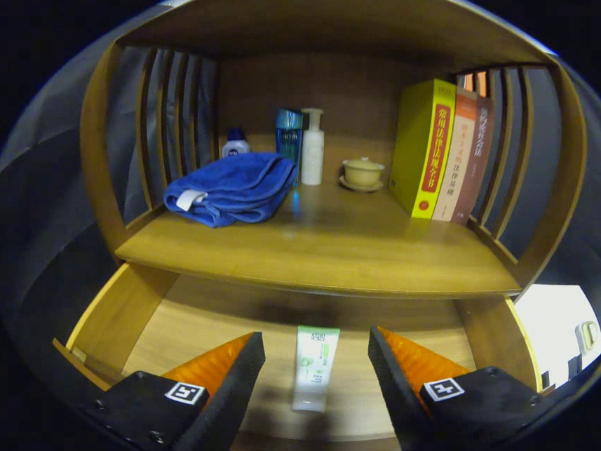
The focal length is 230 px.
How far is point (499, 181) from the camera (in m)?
0.28
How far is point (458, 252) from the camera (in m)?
0.28
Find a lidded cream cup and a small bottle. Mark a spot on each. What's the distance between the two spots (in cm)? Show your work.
Lidded cream cup: pixel (362, 174), depth ≈ 44.2 cm
Small bottle: pixel (235, 145), depth ≈ 45.4 cm
Difference across the image ≈ 29.5 cm
Depth difference = 45.4 − 44.2 = 1.2 cm
Distance = √(difference across the image² + depth difference²) = √(29.5² + 1.2²) = 29.5 cm
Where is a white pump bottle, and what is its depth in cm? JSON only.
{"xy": [313, 147], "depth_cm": 45.0}
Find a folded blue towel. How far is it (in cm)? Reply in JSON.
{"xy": [233, 188], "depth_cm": 29.8}
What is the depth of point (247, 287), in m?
0.38
